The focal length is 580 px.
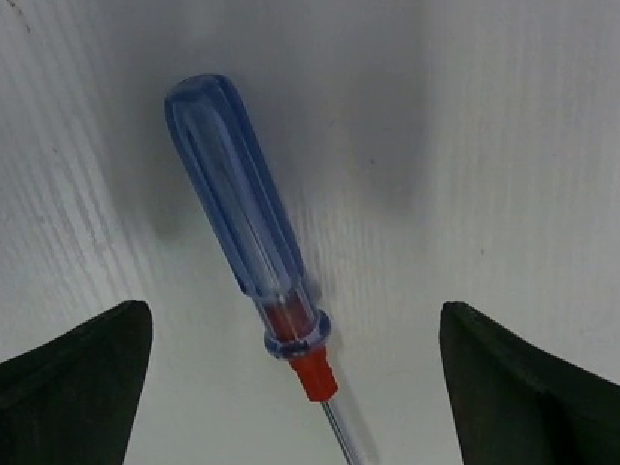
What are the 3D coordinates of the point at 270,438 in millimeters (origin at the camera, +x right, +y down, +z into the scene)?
(-14, 75, 208)

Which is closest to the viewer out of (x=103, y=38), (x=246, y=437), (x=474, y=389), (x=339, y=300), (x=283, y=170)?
(x=474, y=389)

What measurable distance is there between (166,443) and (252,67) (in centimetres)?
13.3

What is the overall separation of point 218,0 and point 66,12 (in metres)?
0.036

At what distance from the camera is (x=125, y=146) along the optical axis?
15.5cm

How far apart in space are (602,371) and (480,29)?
0.453 feet

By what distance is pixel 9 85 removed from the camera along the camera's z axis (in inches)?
5.70

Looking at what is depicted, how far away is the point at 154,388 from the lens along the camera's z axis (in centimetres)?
19.1

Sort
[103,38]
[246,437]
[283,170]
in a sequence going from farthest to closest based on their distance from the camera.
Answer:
1. [246,437]
2. [283,170]
3. [103,38]

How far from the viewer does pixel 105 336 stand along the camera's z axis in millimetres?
118

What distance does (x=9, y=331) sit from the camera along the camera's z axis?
17.5 cm

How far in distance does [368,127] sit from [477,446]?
0.088 metres

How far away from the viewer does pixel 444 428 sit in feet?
0.712

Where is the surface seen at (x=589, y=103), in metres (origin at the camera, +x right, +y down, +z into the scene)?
(0.080, -0.037, 0.166)

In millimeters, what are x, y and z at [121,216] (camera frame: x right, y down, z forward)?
(-53, -4, 164)

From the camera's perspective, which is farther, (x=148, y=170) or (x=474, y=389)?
(x=148, y=170)

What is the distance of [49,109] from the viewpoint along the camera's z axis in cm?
14.8

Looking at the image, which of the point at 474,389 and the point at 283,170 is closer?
the point at 474,389

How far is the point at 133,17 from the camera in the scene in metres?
0.142

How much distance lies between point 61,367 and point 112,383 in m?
0.025

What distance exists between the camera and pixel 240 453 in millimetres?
209

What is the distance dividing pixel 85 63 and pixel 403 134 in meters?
0.085

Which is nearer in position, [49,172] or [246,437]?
[49,172]
